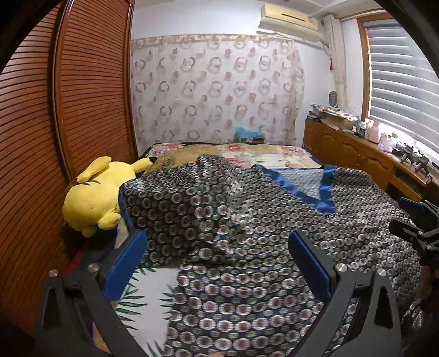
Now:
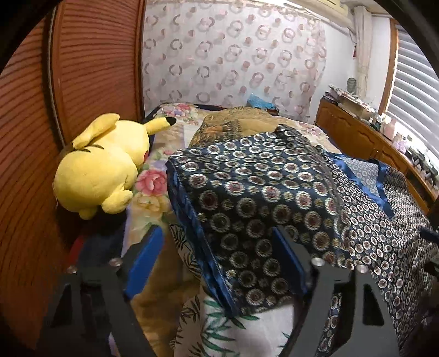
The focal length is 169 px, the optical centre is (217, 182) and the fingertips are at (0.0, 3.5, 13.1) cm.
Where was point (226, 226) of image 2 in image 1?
[138, 213]
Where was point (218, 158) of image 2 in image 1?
[149, 182]
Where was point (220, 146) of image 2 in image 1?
[155, 175]
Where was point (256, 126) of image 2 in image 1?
[185, 159]
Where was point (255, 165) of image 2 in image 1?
[165, 183]
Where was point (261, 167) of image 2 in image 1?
[166, 184]
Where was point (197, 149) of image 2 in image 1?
[140, 178]
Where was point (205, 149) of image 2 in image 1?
[145, 178]
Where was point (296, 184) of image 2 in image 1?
[177, 189]
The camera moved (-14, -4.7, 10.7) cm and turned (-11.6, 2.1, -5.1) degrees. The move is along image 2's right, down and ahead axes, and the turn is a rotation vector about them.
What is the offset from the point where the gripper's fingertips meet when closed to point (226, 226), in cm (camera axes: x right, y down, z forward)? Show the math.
Match in image 1: (138, 213)
Lens distortion: too large to triangulate
Depth ~ 12.4 cm
Right of the camera = (x - centre x) * depth / focal length = (226 - 217) * 12.4 / 169 = 0.7 cm
Down from the camera = (y - centre y) * depth / focal length = (226 - 182) * 12.4 / 169 = 3.2 cm
Offset = (right, down, depth) - fingertips = (0.7, 3.2, 12.4) - (0.0, 3.5, 13.1) = (0.7, -0.3, -0.7) cm
Between the fingers? yes
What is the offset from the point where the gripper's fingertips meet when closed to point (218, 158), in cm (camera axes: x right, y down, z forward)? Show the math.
Match in image 1: (149, 182)
Lens distortion: too large to triangulate
Depth ~ 16.1 cm
Right of the camera = (x - centre x) * depth / focal length = (218 - 217) * 16.1 / 169 = 0.1 cm
Down from the camera = (y - centre y) * depth / focal length = (158 - 182) * 16.1 / 169 = -2.3 cm
Offset = (right, down, depth) - fingertips = (0.1, -2.3, 16.1) - (0.0, 3.5, 13.1) = (0.1, -5.8, 3.0) cm
Between the fingers? no
